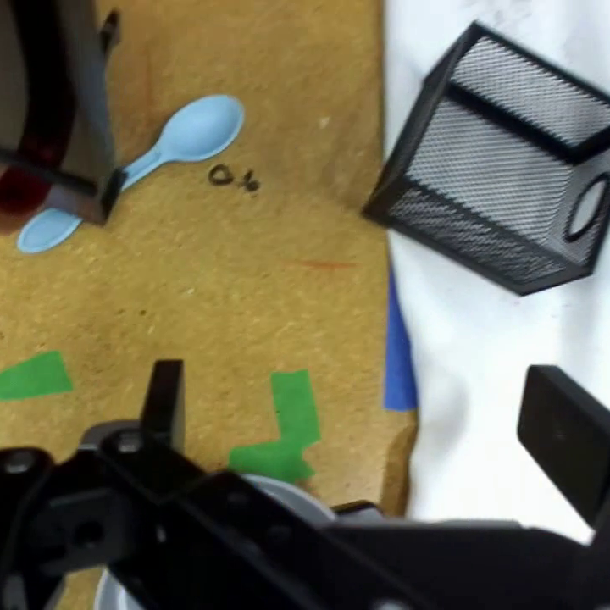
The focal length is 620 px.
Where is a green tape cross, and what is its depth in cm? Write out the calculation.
Position in the image: (272, 458)
Opposite edges: (269, 476), (290, 373)
Size in the image = √((290 - 269)² + (476 - 373)²) = 105 px
True size ≈ 5.6 cm
Distance from the camera = focal length × true size / size in the image = 620 × 5.6 / 105 = 33.1 cm
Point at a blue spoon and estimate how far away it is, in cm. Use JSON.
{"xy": [201, 130], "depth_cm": 34.3}
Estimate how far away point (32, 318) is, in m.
0.32
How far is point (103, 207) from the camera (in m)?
0.32
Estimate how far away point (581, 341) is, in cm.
35.7
